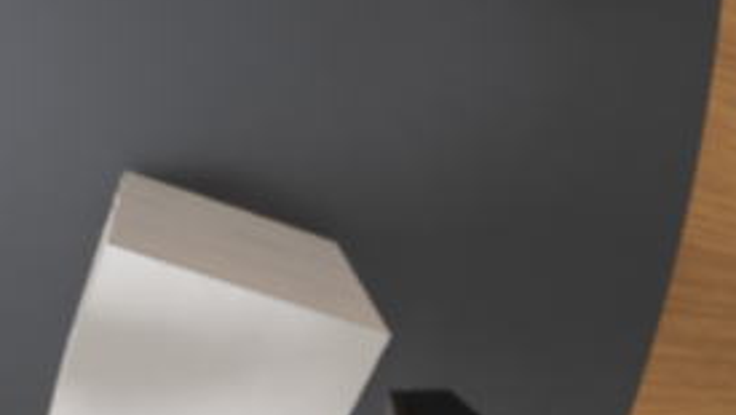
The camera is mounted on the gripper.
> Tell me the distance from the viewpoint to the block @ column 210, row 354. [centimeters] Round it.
13 cm.
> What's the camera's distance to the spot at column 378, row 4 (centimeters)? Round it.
17 cm.
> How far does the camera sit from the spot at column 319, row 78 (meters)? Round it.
0.17 m.
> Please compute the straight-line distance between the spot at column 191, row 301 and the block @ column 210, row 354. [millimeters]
12 mm.
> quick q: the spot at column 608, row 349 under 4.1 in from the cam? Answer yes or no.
No.
